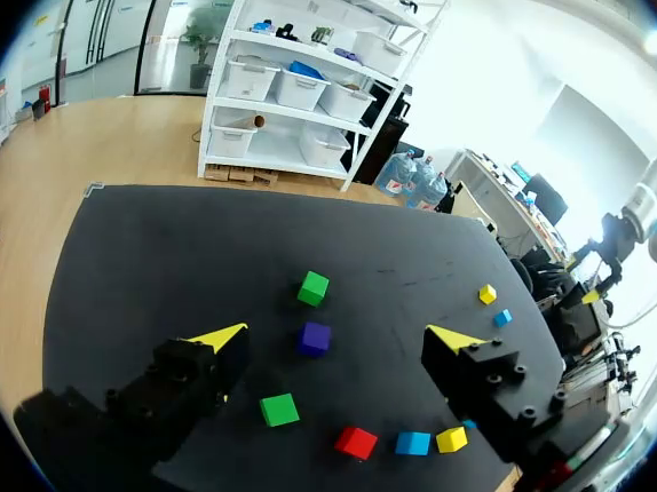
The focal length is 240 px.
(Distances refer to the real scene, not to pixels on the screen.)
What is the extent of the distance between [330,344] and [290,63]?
1802 millimetres

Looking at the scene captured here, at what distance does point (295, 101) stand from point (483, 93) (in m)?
2.33

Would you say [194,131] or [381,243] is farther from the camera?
[194,131]

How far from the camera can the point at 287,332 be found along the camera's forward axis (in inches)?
10.99

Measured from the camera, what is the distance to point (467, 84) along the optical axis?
6.216ft

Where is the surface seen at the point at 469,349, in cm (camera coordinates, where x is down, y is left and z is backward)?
(3.7, -4.9, -6.8)

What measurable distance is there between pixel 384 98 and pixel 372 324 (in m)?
1.72

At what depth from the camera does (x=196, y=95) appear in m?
2.30

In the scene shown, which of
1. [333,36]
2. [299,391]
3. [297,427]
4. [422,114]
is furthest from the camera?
[422,114]

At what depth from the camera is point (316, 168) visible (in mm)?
1735

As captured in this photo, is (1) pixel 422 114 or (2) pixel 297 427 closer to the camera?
(2) pixel 297 427

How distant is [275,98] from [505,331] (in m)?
1.60

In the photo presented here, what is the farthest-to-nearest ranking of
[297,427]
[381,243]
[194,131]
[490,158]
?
1. [490,158]
2. [194,131]
3. [381,243]
4. [297,427]

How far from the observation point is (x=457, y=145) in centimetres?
252.0

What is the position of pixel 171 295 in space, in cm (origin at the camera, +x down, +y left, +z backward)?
(6.1, 19.1, -24.3)

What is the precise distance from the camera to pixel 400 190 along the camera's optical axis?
223.5cm

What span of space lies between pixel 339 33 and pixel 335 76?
1.210 feet

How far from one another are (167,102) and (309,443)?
10.489 feet

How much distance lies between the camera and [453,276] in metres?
0.49

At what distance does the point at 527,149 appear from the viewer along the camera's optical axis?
228.8 cm

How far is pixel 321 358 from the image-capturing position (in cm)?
27.2

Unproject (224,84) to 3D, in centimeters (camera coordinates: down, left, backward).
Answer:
(-97.8, 64.1, -112.3)
